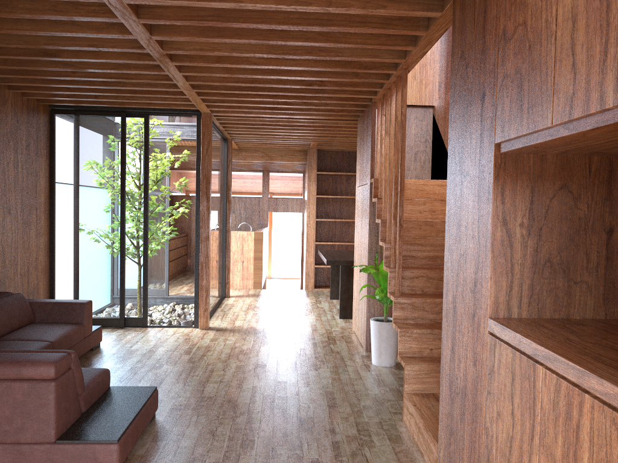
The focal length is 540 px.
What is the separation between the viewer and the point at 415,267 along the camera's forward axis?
13.3ft

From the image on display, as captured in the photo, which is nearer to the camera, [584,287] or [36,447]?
[584,287]

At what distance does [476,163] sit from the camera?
84.1 inches

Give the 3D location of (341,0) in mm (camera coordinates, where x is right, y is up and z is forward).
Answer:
(118, 1153, 2631)

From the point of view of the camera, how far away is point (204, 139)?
5.62m

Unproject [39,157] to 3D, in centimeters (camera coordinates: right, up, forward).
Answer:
(-277, 77, 533)

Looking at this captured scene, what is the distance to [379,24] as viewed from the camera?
9.60 feet

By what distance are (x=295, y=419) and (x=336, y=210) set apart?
597 centimetres

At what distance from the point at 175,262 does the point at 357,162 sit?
5.24 meters

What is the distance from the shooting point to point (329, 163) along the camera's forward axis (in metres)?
9.00

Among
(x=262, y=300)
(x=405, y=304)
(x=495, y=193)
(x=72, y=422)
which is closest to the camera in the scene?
(x=495, y=193)

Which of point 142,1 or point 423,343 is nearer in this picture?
point 142,1

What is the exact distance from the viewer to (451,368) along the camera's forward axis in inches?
94.8

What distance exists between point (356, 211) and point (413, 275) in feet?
6.34

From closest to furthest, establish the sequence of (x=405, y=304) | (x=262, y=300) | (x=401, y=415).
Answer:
(x=401, y=415) → (x=405, y=304) → (x=262, y=300)

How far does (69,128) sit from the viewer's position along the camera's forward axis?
5.57 metres

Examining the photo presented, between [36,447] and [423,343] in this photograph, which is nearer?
[36,447]

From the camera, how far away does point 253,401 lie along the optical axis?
361cm

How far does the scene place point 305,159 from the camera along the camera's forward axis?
9034 mm

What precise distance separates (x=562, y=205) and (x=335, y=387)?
7.96 feet

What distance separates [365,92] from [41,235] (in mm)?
3522

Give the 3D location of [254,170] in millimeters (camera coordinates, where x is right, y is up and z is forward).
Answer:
(-1296, 1327, 11040)

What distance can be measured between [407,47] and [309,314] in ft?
13.3
